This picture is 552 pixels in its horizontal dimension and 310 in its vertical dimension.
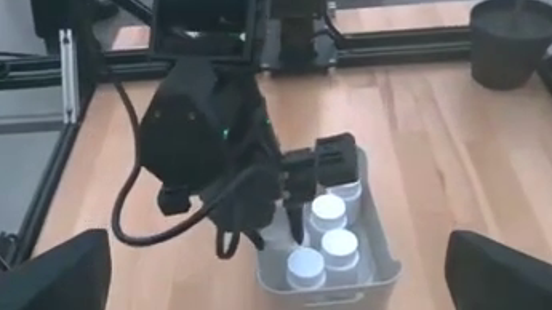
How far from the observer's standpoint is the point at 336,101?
2.703 feet

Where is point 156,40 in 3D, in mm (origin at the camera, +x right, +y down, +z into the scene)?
(-90, -85, 382)

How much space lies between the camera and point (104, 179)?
720 mm

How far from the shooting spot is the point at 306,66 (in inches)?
34.02

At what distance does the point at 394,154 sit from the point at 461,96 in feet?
0.55

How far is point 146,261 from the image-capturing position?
61.5 cm

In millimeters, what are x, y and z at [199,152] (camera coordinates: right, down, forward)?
(-54, -2, 362)

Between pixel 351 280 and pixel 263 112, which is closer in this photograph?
pixel 263 112

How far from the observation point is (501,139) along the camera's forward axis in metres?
0.74

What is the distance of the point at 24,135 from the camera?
2095 millimetres

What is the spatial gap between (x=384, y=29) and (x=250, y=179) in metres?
0.63

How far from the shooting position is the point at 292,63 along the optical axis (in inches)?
34.10

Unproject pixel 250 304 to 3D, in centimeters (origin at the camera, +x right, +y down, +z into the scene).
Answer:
(-2.9, 16.5, 56.8)

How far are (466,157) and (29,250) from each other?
585 millimetres

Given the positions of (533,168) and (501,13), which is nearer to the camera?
(533,168)

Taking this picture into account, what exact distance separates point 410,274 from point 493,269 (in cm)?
52.3

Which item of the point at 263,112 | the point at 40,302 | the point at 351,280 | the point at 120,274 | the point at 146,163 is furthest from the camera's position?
the point at 120,274

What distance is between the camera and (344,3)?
279.6 centimetres

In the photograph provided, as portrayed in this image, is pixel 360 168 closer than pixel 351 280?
No

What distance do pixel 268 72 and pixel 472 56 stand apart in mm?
318

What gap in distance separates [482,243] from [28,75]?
3.105 feet

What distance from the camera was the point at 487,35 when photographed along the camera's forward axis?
77.2cm

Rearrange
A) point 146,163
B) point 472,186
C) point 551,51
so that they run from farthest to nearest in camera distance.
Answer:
point 551,51
point 472,186
point 146,163
